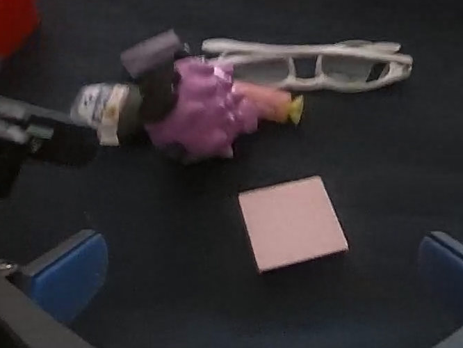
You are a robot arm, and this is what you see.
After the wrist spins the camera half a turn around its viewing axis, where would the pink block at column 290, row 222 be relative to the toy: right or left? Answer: Left.
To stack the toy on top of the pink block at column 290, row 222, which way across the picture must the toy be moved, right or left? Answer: Right.
